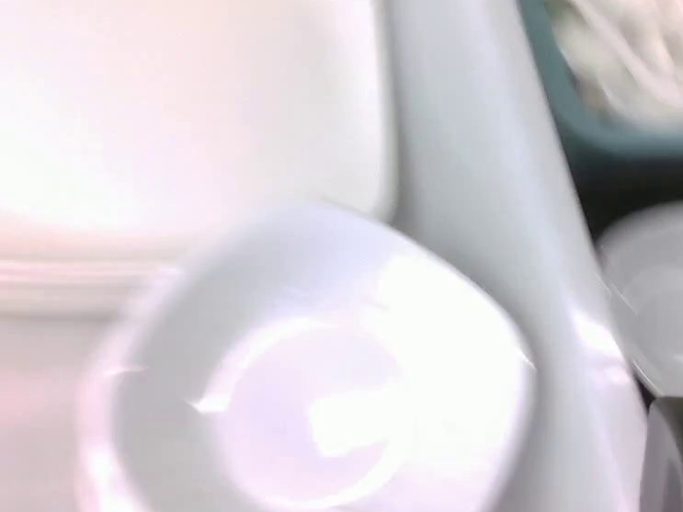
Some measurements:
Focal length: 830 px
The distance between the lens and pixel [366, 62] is 44 cm.
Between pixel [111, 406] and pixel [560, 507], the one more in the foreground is pixel [111, 406].
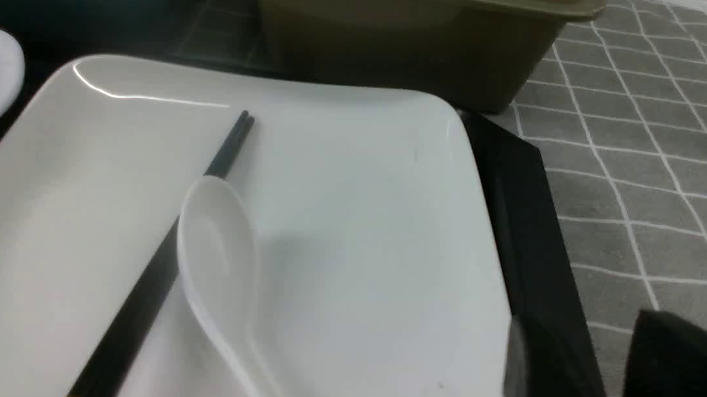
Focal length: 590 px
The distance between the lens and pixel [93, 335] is 24 cm.
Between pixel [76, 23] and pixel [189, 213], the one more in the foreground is pixel [189, 213].
